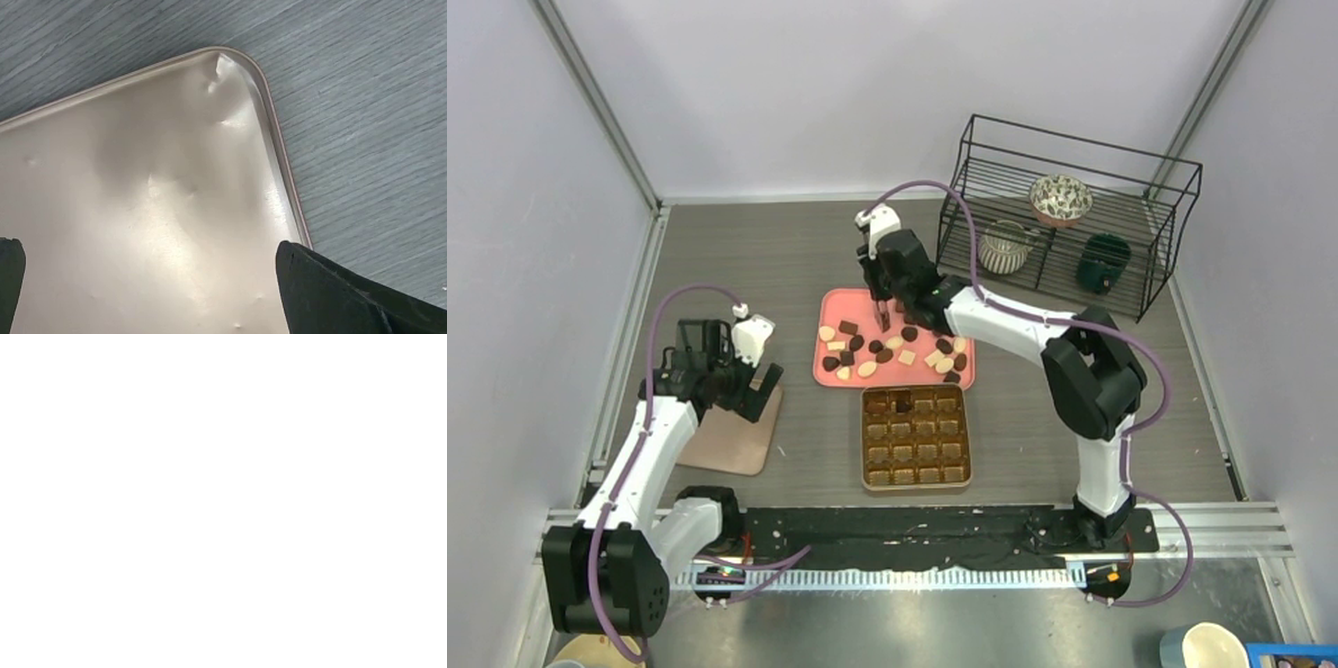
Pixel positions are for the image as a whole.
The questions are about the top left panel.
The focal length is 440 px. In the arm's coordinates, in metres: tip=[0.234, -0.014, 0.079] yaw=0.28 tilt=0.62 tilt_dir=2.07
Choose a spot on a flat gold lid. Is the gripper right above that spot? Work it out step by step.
Flat gold lid: pixel (125, 227)
Spot straight below the gripper: (171, 196)
Offset right in the image ≈ -0.023 m
Offset up in the image ≈ -0.017 m
Image right, in the arm's axes = (cos(yaw), sin(yaw)) = (cos(0.28), sin(0.28)) = (0.961, 0.276)
Image up, in the arm's axes = (-sin(yaw), cos(yaw)) = (-0.276, 0.961)
Move = offset right · image right + offset up · image up = -0.023 · (0.961, 0.276) + (-0.017) · (-0.276, 0.961) = (-0.017, -0.023) m
New position = tip + move = (0.234, -0.014) + (-0.017, -0.023) = (0.217, -0.037) m
Length of the move = √((-0.017)² + (-0.023)²) = 0.029 m
Lined up (within 0.02 m)? 0.029 ≥ 0.02, so no
